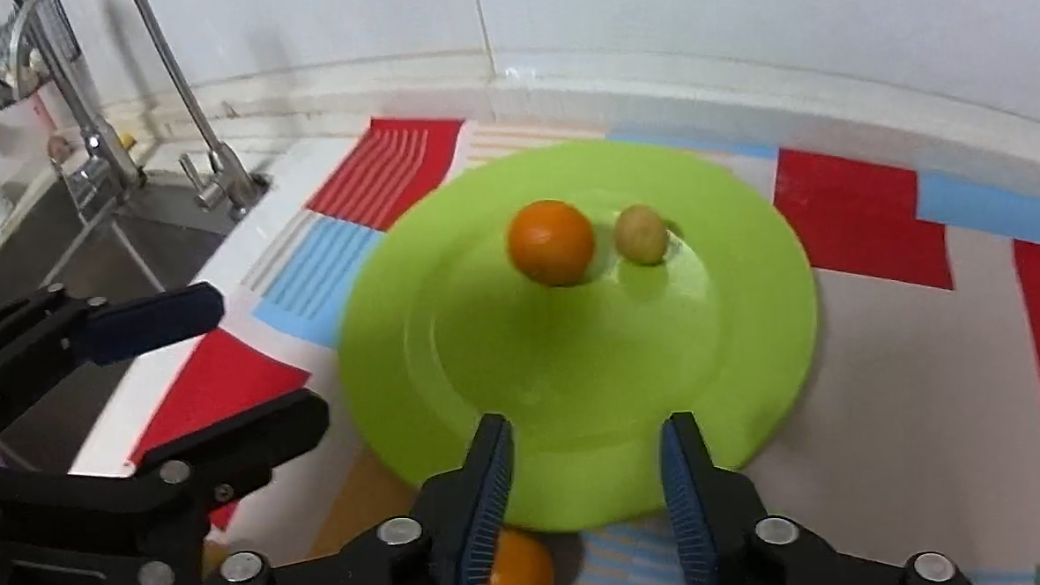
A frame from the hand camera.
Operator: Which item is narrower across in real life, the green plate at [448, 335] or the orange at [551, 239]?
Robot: the orange
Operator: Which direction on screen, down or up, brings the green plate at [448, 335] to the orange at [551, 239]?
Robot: up
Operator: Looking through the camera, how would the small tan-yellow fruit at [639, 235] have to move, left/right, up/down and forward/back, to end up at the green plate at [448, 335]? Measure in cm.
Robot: 8.8 centimetres to the left, 4.6 centimetres down, 0.2 centimetres back
